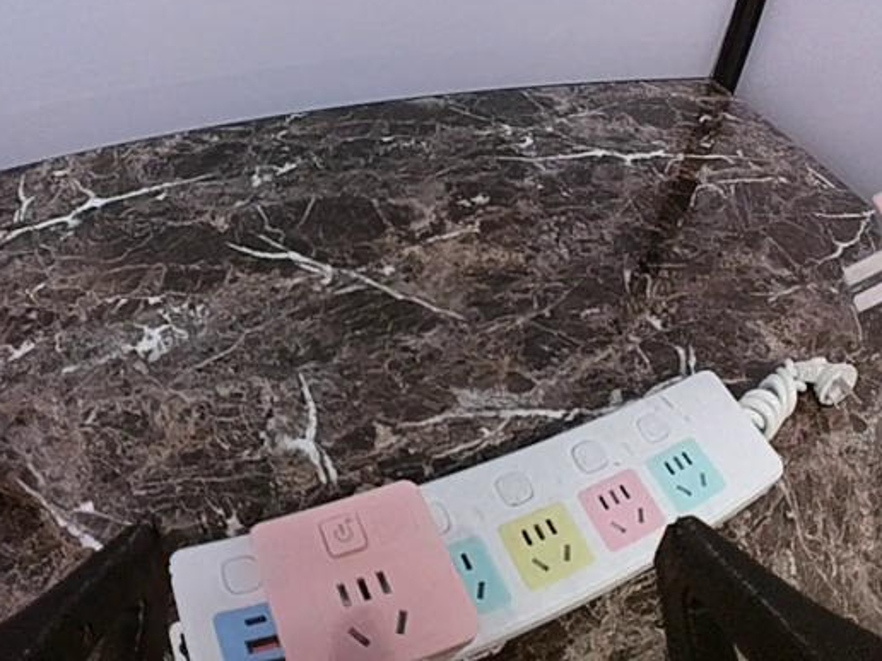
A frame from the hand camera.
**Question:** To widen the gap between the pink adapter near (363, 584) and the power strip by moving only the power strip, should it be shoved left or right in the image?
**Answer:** right

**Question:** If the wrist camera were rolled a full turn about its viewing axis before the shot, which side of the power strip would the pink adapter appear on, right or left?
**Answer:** left

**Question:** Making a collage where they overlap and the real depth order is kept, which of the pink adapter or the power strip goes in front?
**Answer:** the pink adapter

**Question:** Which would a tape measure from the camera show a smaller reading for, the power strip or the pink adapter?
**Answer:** the pink adapter

